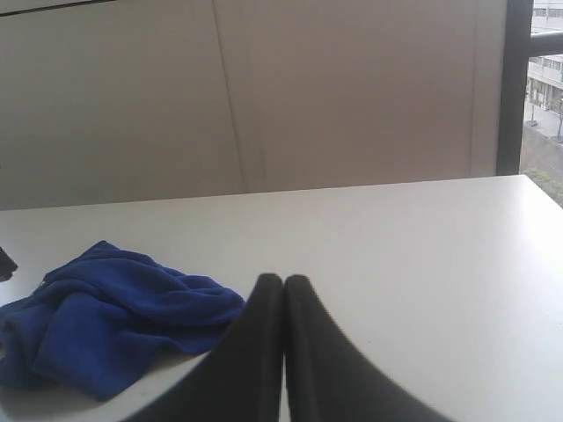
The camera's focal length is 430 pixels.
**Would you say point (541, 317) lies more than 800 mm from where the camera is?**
Nope

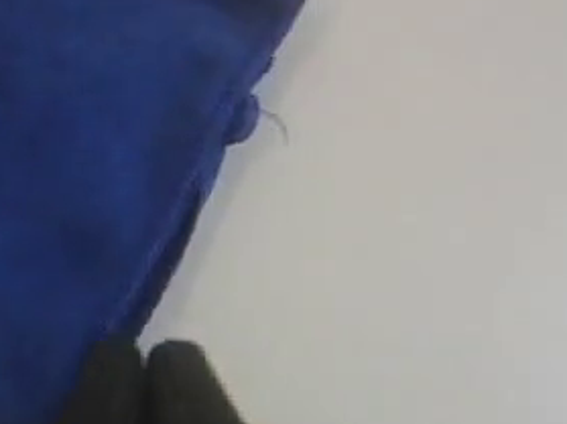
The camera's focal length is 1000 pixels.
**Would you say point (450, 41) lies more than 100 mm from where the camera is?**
Yep

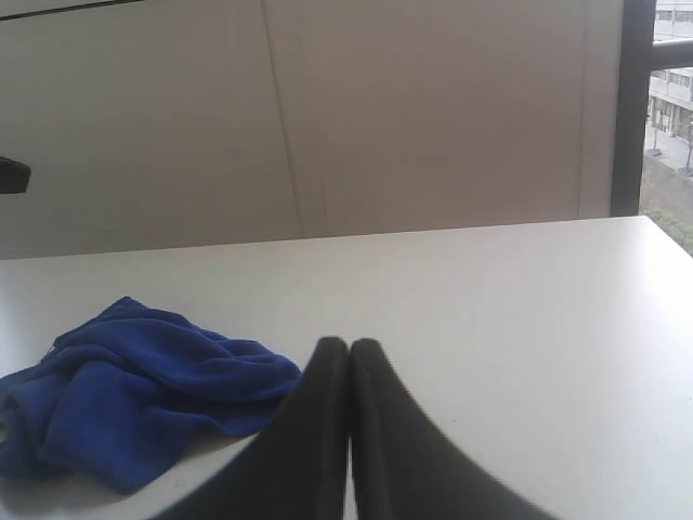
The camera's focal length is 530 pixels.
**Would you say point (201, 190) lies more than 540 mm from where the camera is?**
Yep

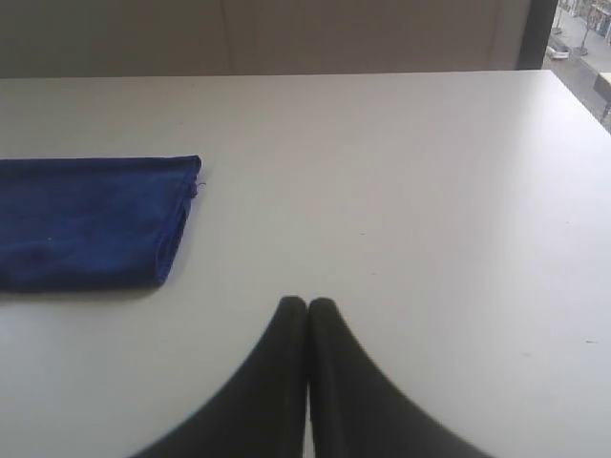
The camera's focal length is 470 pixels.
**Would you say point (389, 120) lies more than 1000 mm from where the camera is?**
Nope

